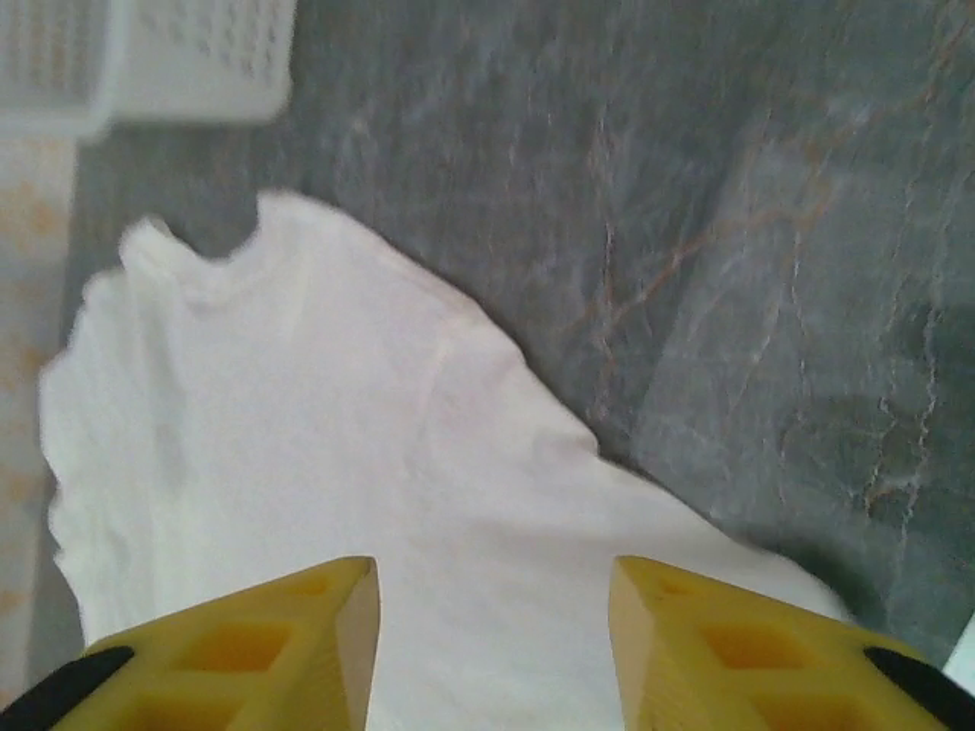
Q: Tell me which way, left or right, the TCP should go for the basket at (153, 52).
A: left
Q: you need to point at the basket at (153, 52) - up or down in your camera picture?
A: up
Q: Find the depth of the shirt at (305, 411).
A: 336 millimetres
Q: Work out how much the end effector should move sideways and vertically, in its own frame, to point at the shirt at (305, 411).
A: left by 107 millimetres; down by 101 millimetres
